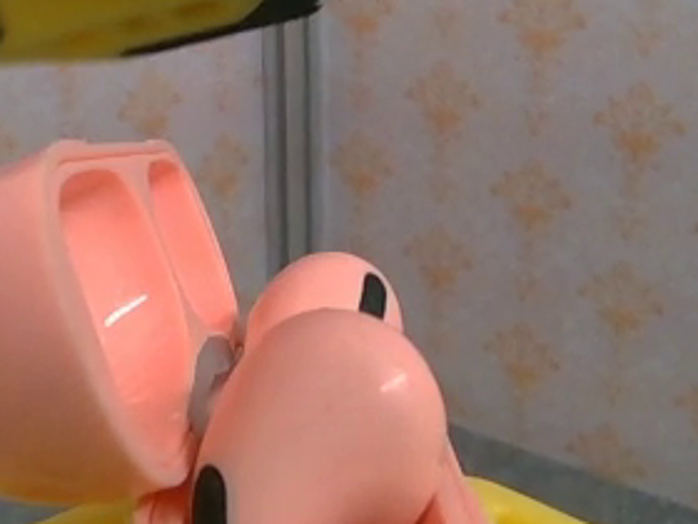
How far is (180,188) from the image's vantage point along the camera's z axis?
0.090 metres

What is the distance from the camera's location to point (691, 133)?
0.616 metres

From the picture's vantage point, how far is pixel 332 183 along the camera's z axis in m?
0.787

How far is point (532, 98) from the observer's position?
2.194 feet

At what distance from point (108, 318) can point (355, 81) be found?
0.693 meters

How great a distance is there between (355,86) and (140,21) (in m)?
0.592

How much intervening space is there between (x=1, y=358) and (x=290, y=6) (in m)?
0.122

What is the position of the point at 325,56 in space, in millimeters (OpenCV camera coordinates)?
(-19, -160, 753)

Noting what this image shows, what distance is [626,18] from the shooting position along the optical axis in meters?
0.615

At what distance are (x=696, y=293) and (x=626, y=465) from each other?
0.473ft

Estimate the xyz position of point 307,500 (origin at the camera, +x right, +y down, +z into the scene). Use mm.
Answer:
(-2, 13, 56)

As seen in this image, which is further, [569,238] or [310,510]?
[569,238]

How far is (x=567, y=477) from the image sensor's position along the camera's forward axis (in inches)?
25.81

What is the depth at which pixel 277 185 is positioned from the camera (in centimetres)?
78.2

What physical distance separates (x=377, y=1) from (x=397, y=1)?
0.054 ft

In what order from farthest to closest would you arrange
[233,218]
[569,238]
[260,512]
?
[233,218]
[569,238]
[260,512]

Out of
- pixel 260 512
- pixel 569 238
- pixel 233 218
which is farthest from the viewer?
pixel 233 218

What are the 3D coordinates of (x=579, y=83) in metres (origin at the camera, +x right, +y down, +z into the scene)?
(0.151, -0.118, 0.646)

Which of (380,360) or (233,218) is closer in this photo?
(380,360)

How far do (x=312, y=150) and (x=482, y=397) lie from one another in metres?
0.231

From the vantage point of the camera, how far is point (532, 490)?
64.2cm

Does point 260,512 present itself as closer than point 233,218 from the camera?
Yes

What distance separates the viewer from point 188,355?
72mm
